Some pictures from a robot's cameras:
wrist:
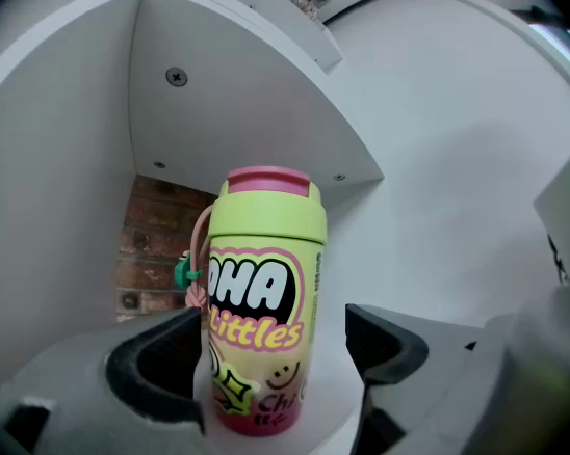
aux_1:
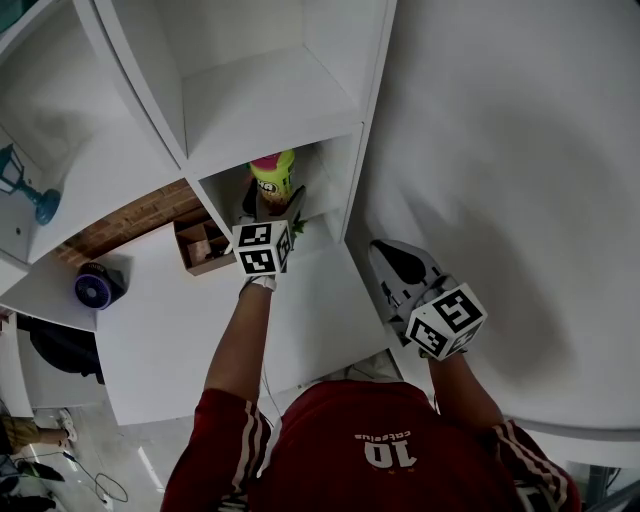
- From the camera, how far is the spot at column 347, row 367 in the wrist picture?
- 0.155 meters
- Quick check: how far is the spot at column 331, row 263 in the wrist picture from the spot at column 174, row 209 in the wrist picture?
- 0.313 meters
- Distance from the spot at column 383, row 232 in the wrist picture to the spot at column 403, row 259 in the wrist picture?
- 0.039 meters
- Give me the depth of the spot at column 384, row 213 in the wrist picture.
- 0.174 meters
